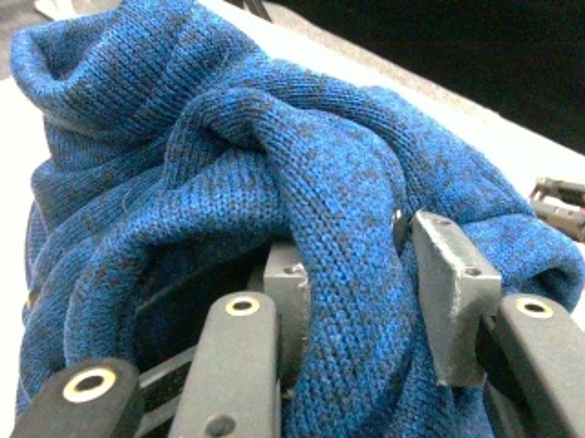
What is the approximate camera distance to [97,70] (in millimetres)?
97

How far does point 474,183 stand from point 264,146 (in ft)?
0.22

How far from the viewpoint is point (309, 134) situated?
0.08m

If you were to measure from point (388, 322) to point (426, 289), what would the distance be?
0.048ft

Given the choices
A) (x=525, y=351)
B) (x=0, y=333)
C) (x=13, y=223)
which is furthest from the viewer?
(x=13, y=223)

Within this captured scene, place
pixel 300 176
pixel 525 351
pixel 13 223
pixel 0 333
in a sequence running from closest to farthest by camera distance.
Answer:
pixel 525 351, pixel 300 176, pixel 0 333, pixel 13 223

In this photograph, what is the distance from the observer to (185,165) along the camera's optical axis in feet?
0.31

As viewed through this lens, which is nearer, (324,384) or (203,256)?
(324,384)

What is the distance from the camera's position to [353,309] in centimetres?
7.5

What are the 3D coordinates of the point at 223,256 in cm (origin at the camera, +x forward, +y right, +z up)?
(9.3, -1.5, -0.9)

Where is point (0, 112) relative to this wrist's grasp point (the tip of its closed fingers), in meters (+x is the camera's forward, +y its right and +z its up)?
(0.256, -0.272, 0.101)

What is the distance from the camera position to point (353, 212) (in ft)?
0.26

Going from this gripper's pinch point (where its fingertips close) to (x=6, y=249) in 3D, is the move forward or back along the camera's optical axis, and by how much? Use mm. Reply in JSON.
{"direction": "forward", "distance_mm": 182}

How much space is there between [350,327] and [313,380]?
12mm

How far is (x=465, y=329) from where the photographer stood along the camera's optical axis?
74mm

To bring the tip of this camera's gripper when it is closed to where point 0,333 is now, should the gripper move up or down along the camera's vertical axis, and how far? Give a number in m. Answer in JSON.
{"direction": "down", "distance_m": 0.062}

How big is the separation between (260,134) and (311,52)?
459 mm

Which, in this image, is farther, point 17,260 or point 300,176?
point 17,260

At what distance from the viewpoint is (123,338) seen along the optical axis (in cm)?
9.0

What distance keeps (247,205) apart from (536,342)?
0.06 meters

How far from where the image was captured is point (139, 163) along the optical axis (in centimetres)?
11.4

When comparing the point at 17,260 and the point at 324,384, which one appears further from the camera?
the point at 17,260

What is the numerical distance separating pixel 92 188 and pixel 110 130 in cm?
2.0

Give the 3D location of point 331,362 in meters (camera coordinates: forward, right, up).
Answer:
(0.072, 0.007, -0.026)

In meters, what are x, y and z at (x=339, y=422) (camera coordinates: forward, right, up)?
(0.070, 0.008, -0.037)

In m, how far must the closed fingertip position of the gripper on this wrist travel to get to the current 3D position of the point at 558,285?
0.06

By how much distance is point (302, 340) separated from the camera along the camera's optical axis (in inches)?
3.09
